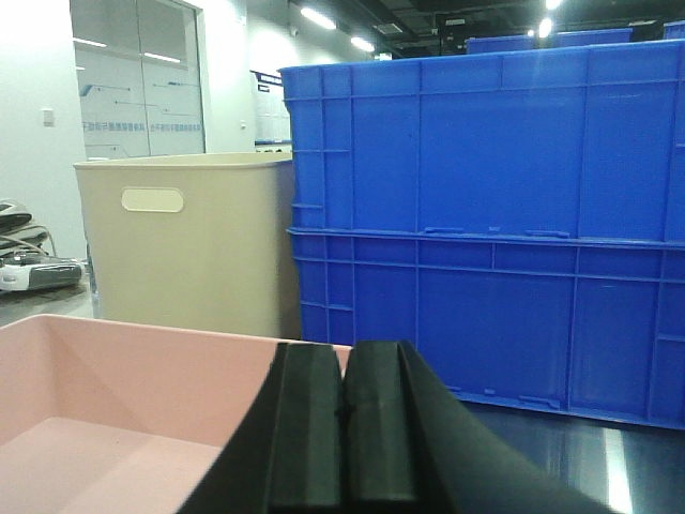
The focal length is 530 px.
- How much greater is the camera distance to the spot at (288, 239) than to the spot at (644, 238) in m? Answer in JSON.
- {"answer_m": 0.153}
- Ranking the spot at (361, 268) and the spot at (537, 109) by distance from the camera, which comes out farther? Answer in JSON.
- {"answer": "spot at (361, 268)"}
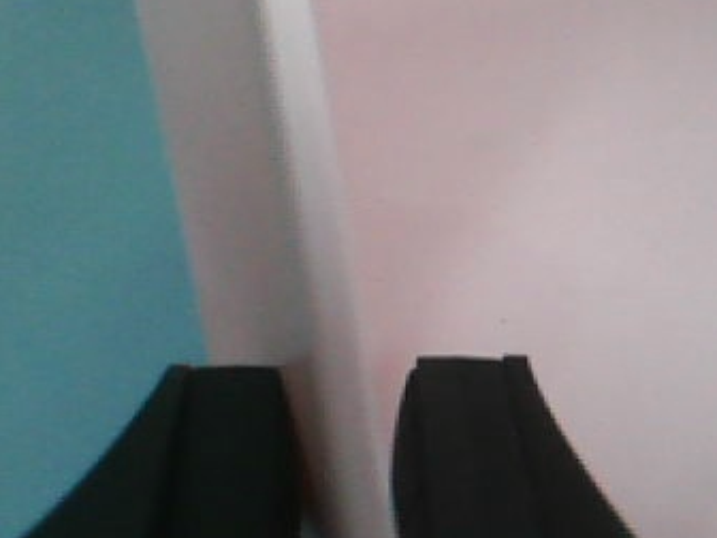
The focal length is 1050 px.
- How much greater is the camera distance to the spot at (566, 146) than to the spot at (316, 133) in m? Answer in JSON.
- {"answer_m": 0.117}
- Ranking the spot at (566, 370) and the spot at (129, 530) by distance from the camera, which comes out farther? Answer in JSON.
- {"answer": "spot at (566, 370)"}
